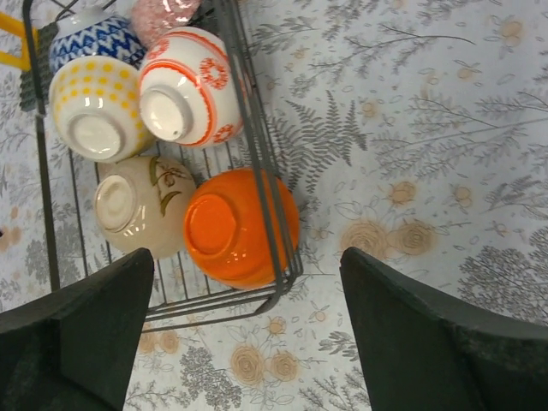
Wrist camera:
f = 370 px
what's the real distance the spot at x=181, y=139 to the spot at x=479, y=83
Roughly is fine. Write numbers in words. Ten inches.
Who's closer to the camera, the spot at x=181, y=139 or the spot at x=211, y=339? The spot at x=181, y=139.
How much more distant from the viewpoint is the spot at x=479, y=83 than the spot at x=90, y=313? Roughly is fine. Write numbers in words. Nine inches.
